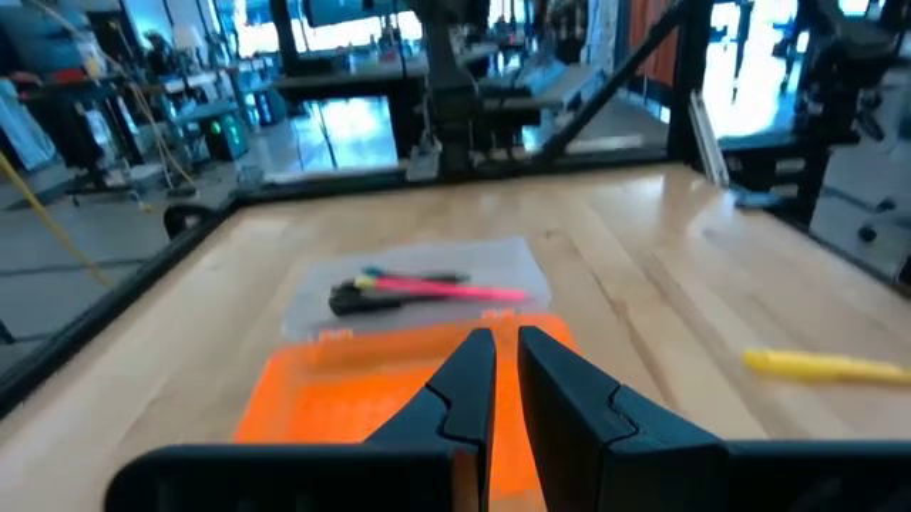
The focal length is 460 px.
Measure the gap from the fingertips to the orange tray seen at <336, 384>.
The fingertips are 10.4 inches from the orange tray seen at <336, 384>.

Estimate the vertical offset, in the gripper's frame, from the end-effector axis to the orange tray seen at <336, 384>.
The up/down offset of the orange tray seen at <336, 384> from the tool axis, in the tool frame, is 5.8 inches down.

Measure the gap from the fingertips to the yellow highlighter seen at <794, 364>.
The fingertips are 11.6 inches from the yellow highlighter seen at <794, 364>.

